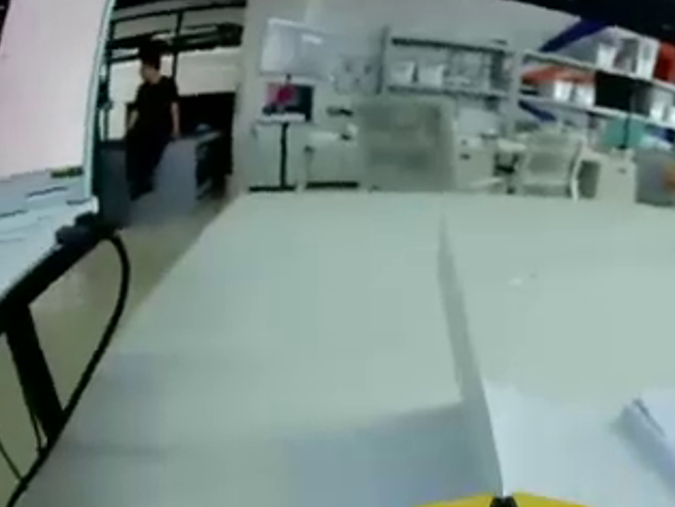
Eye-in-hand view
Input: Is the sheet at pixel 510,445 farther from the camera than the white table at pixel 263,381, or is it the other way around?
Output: The white table
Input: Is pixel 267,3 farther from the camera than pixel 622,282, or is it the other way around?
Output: Pixel 267,3
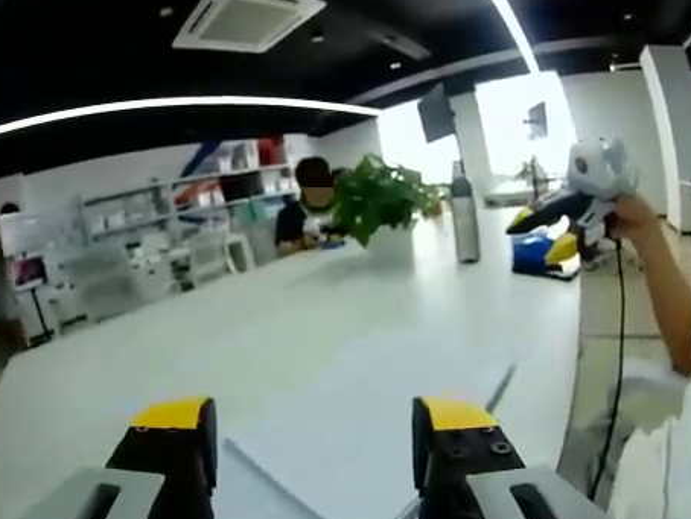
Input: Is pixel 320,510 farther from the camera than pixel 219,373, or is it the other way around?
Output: Pixel 219,373
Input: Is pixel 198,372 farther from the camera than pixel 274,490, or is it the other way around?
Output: Pixel 198,372
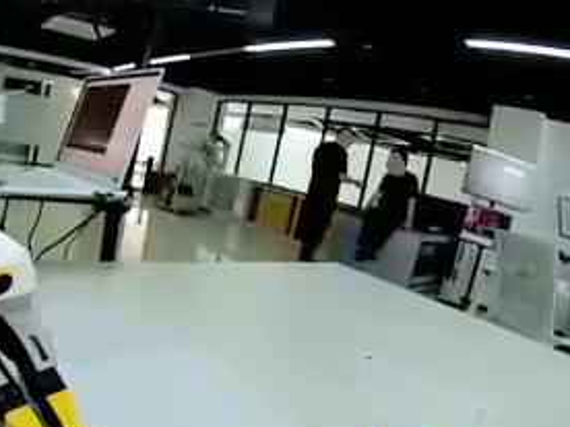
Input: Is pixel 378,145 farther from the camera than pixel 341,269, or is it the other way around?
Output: Pixel 378,145
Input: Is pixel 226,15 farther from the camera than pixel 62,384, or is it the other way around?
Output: Pixel 226,15
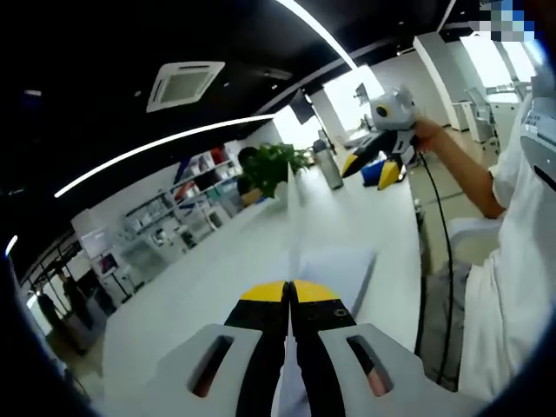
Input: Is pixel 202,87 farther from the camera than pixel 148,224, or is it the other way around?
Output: Pixel 148,224
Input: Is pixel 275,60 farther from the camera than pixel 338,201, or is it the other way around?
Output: Pixel 275,60
